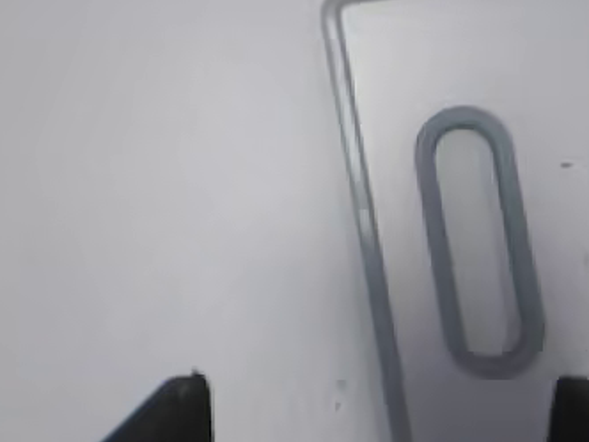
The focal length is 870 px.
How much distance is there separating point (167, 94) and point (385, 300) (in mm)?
123

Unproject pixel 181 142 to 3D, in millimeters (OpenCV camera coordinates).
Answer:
(-46, -32, 361)

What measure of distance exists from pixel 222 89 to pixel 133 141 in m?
0.042

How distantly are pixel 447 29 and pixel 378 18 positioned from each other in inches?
1.11

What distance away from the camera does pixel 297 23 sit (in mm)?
356

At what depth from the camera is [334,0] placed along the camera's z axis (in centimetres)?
34.9

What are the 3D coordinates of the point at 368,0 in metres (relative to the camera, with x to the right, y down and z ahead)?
(0.030, -0.088, 0.347)

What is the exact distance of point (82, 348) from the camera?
0.367 meters

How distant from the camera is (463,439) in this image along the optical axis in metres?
0.350

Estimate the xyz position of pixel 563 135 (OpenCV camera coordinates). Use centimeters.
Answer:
(10.8, -3.4, 34.2)

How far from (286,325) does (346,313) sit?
0.025 m

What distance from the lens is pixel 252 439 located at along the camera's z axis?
0.363 meters

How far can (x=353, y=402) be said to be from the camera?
1.177ft

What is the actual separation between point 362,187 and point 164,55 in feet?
0.319

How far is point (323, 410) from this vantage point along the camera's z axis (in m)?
0.360

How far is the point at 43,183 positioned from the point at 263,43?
0.350ft

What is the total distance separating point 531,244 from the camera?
344 mm

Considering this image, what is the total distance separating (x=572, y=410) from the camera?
0.104 m
